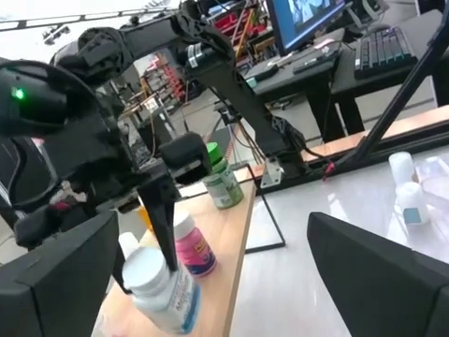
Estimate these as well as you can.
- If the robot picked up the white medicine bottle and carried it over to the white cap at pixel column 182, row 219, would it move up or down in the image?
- Up.
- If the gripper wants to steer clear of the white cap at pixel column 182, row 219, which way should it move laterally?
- Right.
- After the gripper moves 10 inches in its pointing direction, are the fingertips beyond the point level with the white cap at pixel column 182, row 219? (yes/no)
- Yes.
